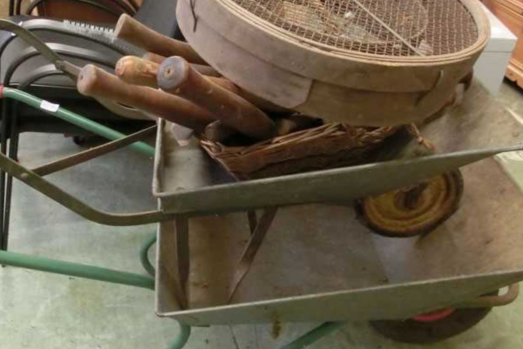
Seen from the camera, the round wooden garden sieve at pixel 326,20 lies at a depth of 38.6 in.
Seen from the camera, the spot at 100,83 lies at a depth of 35.5 in.
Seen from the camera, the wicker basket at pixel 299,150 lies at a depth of 39.9 in.
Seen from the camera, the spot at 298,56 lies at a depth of 34.3 in.
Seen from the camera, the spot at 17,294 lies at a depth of 63.3 in.
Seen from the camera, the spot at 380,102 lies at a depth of 35.9 in.
